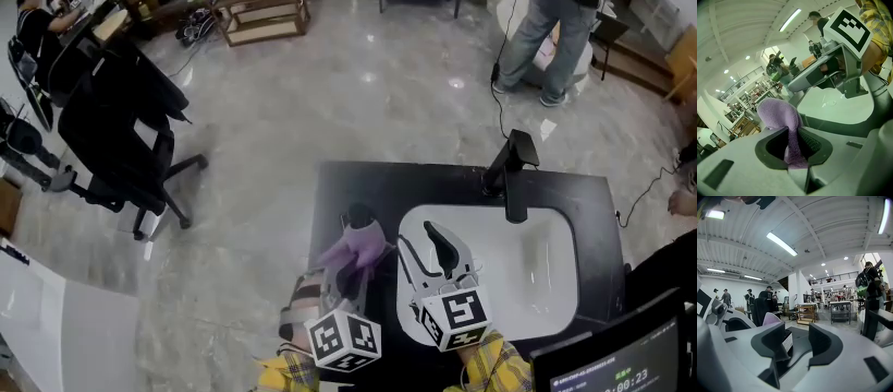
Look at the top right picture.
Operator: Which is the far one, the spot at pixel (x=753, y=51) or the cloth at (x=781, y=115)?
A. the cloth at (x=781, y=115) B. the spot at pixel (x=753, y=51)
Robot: B. the spot at pixel (x=753, y=51)
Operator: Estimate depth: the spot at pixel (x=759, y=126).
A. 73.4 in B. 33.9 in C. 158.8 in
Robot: A. 73.4 in
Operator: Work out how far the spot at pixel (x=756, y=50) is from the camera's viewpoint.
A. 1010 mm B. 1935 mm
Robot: B. 1935 mm
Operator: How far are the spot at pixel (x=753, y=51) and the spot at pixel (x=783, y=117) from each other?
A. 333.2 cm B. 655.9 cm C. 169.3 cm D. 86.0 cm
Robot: A. 333.2 cm
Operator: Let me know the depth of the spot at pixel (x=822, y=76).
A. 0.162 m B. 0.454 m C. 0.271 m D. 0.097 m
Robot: D. 0.097 m
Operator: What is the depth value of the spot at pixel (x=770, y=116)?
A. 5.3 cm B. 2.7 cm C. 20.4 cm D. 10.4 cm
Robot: D. 10.4 cm
